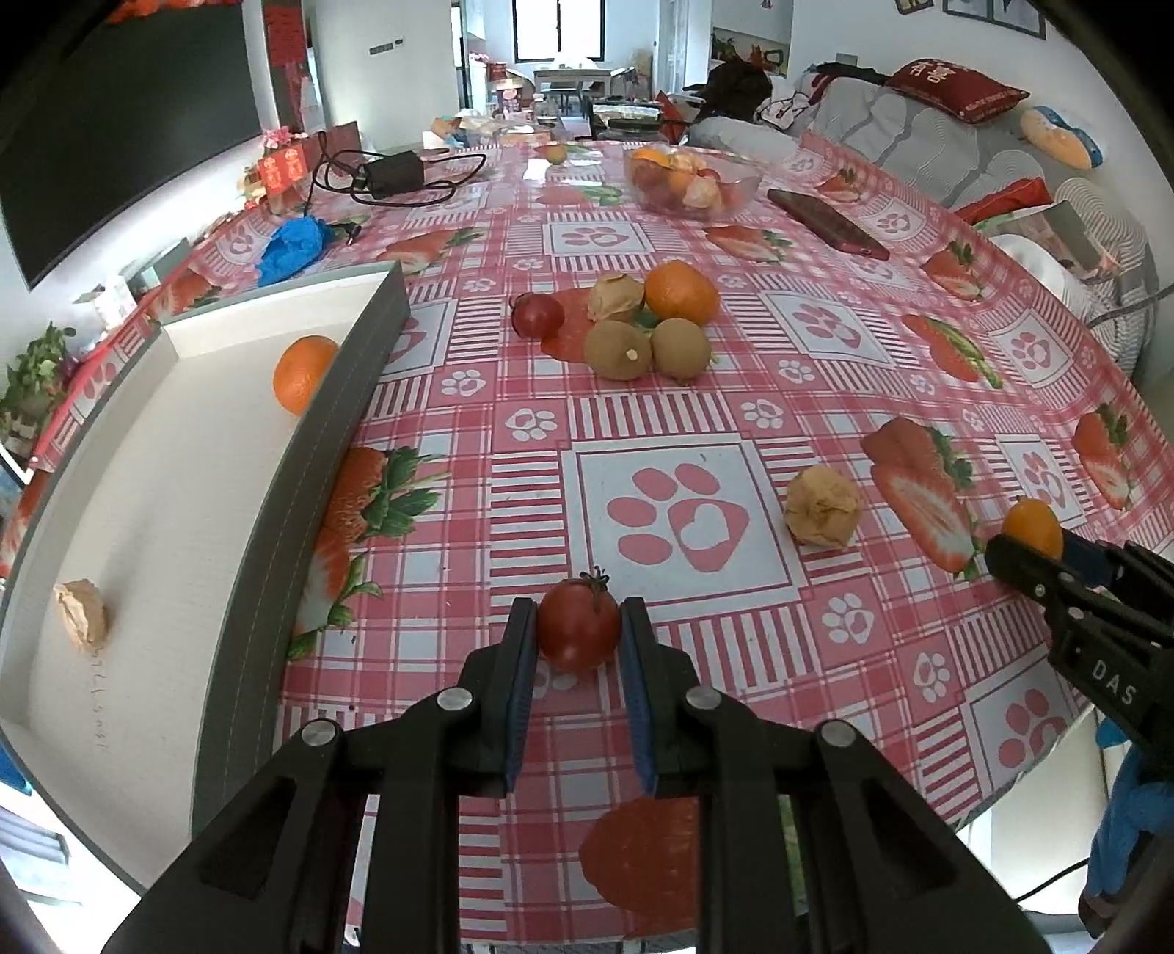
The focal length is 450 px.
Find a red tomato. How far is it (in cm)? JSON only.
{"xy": [578, 633], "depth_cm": 10.8}
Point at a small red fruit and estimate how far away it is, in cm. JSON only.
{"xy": [538, 316], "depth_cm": 19.4}
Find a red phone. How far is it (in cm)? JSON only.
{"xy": [826, 222], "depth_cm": 33.7}
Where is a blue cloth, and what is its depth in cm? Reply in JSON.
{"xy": [296, 244], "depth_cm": 30.1}
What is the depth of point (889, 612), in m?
0.123
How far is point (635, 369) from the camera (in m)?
0.178
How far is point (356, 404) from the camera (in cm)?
17.2
